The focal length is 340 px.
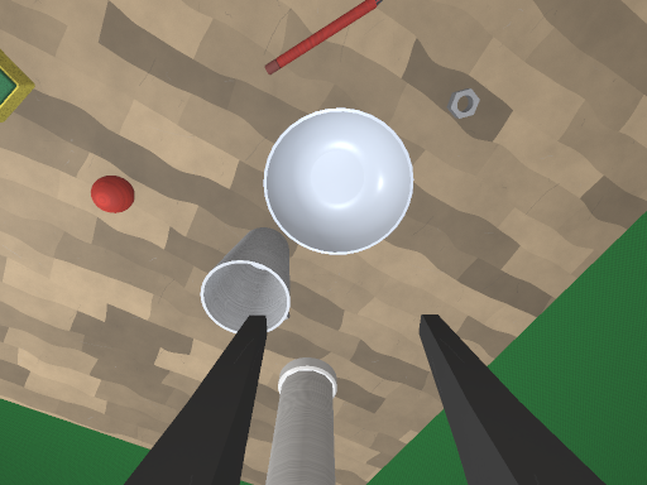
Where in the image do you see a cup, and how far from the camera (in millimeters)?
[250,282], 416 millimeters

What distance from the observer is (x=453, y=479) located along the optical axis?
1.65 meters

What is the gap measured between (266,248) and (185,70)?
0.665ft

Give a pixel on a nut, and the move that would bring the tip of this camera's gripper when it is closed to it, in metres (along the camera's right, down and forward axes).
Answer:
(470, 105), offset (0.144, -0.181, 0.194)

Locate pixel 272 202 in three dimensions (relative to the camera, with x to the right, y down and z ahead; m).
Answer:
(-0.055, -0.043, 0.365)

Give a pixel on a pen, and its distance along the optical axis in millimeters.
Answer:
[321, 35], 327 millimeters

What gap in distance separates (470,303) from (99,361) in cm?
56.1

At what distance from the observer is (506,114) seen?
36.3cm

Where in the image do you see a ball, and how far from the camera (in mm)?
(113, 193), 367 mm

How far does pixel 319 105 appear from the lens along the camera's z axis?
1.189 ft

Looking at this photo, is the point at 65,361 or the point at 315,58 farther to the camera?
the point at 65,361

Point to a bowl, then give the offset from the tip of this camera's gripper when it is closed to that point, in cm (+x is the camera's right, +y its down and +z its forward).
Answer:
(338, 181), offset (0.8, -10.9, 23.4)

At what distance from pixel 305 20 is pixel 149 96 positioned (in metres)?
0.18

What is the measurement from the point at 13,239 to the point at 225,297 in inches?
12.04

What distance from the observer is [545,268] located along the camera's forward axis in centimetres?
44.1

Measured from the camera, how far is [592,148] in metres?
0.38

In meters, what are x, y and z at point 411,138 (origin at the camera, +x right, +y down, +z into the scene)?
(0.098, -0.116, 0.375)

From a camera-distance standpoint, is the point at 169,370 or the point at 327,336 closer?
the point at 327,336

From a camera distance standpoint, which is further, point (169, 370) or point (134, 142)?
point (169, 370)

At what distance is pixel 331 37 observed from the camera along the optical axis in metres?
0.34

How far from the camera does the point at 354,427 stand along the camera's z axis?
1.885ft

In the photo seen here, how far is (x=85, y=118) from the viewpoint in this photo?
0.37m
